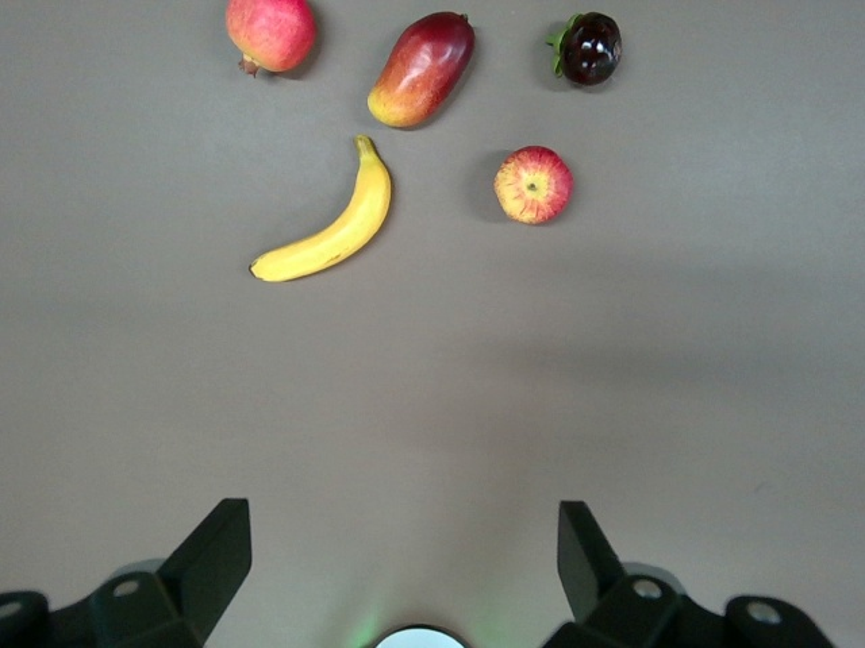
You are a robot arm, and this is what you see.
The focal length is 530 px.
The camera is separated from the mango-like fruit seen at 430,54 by 479 mm.
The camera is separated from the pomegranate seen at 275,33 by 477 mm.
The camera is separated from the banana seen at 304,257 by 553 mm.
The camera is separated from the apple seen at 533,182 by 496 mm.
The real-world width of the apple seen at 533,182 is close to 72 mm.
